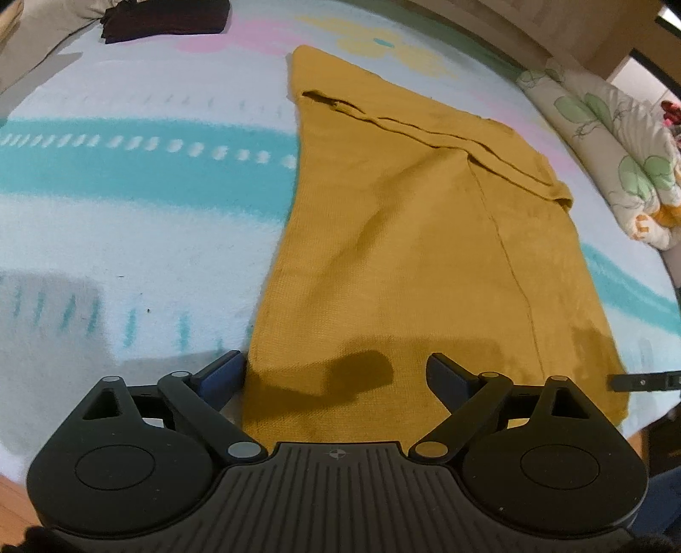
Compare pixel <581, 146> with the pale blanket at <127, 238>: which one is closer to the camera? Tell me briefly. The pale blanket at <127, 238> is closer to the camera.
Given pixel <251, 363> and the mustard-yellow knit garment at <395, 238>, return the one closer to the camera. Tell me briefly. Pixel <251, 363> is nearer the lens.
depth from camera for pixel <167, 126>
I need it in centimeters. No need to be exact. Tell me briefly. Around 21 cm.
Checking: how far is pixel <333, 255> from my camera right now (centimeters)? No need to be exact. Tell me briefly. Roughly 19 cm from the viewpoint.
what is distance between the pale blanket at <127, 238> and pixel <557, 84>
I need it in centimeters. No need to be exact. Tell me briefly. Close to 109 cm.
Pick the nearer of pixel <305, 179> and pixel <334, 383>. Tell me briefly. Pixel <334, 383> is nearer the lens.
